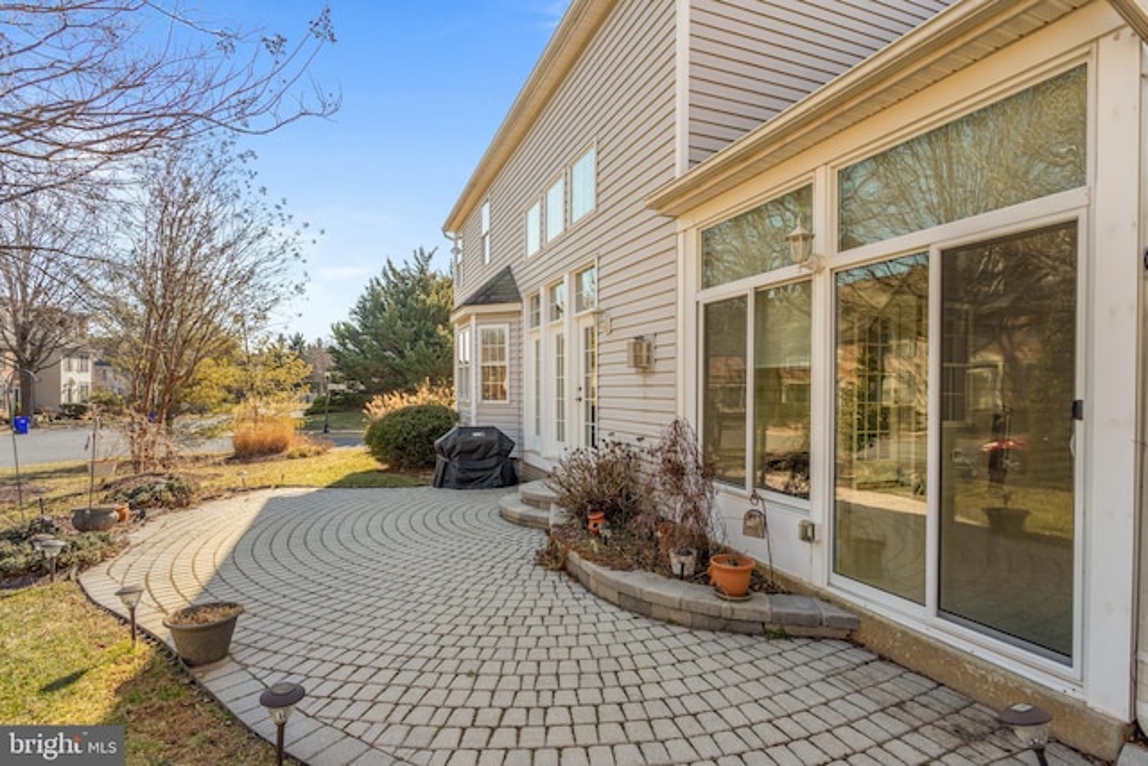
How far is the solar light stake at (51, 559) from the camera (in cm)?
493.4
